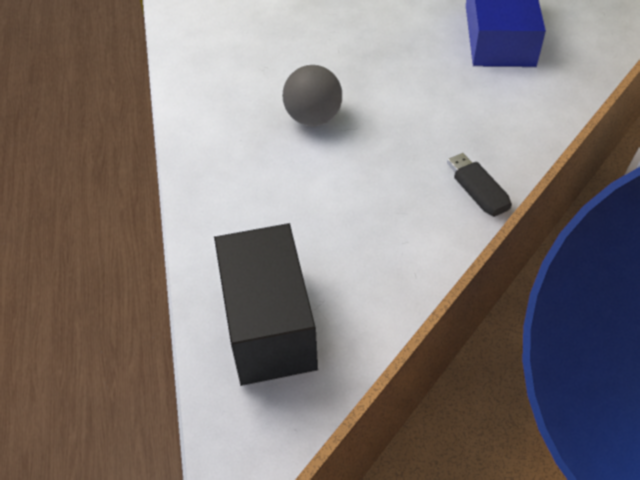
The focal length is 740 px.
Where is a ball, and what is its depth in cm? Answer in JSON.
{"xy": [312, 95], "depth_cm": 46.8}
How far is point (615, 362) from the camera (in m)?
0.327
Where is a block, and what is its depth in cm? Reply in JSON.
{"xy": [505, 32], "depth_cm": 50.9}
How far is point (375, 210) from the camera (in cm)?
45.1
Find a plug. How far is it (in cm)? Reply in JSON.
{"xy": [480, 185], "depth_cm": 44.8}
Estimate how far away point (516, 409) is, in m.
0.365
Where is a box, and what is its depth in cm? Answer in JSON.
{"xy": [266, 304], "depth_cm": 35.9}
